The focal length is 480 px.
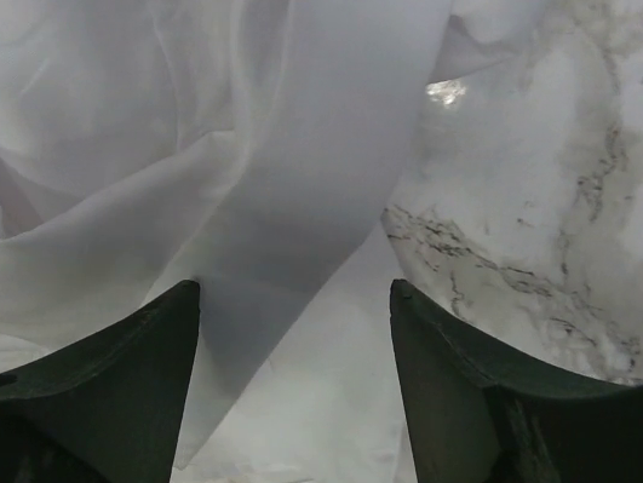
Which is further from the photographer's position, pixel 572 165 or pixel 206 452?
pixel 206 452

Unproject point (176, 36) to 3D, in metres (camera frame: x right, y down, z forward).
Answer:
(-0.047, -0.067, 0.152)

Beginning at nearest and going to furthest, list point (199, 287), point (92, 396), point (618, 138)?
point (92, 396) < point (199, 287) < point (618, 138)

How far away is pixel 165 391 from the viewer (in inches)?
4.52

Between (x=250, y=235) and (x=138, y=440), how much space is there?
0.245ft

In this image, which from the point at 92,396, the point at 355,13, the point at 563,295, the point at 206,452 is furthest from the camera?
the point at 206,452

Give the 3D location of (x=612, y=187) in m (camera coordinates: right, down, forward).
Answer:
(0.121, -0.023, 0.199)

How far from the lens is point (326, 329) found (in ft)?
0.767

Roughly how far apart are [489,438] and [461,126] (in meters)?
0.146

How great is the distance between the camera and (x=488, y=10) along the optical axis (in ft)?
0.478

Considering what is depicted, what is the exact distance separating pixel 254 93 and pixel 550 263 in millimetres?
154

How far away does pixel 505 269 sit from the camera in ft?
0.713

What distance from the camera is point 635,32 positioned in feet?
0.562

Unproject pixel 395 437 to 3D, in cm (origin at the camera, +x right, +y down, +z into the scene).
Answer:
(4.0, 10.8, 26.4)

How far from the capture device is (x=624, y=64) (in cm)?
17.7

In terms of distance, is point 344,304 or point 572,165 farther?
point 344,304

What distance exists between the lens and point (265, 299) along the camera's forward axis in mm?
173

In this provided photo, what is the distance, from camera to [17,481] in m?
0.061

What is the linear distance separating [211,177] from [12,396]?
0.320 feet

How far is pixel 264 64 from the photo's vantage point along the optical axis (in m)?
0.139

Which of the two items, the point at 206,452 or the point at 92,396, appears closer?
the point at 92,396

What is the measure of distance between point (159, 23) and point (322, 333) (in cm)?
15.3
